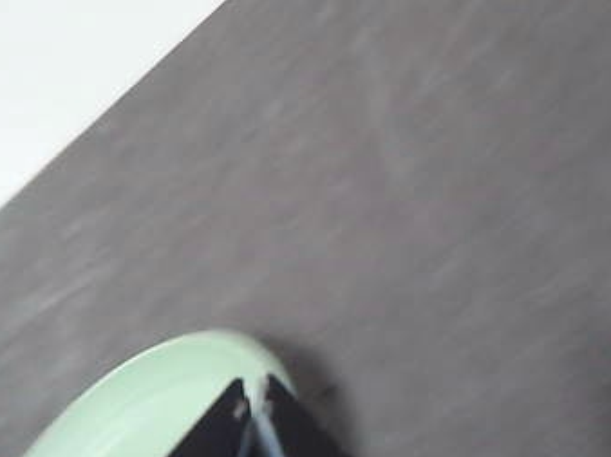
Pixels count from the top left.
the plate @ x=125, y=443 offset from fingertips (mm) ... left by 59, down by 149, forward by 199
